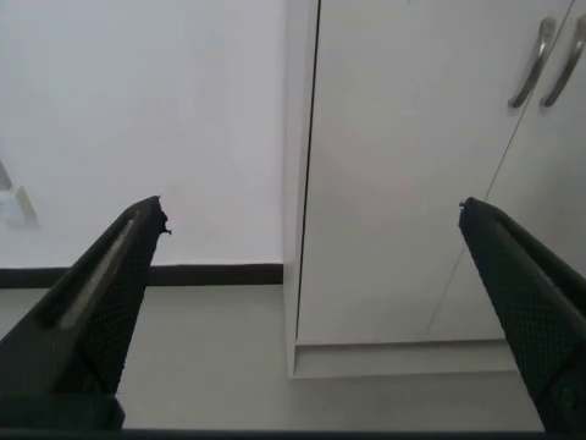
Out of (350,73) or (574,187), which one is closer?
(350,73)

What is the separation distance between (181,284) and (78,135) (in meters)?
0.462

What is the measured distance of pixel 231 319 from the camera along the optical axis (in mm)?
1013

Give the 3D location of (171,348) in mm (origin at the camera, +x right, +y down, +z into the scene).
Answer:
(-297, 314, 949)

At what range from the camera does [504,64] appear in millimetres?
464

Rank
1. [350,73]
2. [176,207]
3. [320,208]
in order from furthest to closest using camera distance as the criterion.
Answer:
1. [176,207]
2. [320,208]
3. [350,73]

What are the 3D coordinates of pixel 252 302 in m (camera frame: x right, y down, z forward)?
(-0.111, 0.221, 1.053)

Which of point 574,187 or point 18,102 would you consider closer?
point 574,187

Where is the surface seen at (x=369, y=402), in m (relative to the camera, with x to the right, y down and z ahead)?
(0.172, 0.415, 0.893)

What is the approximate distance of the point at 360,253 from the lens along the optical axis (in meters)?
0.646

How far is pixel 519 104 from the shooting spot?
1.617 feet

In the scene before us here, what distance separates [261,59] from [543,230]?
566 mm

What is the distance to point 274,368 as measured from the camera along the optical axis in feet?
3.056

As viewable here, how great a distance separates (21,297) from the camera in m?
1.021

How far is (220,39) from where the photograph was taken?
0.703 metres

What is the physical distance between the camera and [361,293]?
2.354 feet

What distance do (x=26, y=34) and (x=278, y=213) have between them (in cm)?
59.8

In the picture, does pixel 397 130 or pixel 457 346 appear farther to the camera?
pixel 457 346

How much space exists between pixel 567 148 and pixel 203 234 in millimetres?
750

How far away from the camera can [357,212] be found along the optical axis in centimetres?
58.6

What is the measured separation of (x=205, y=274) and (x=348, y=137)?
67.5 centimetres

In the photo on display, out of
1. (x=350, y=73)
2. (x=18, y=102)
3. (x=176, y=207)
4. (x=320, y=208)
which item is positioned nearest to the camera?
(x=350, y=73)

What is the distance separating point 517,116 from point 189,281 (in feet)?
2.778
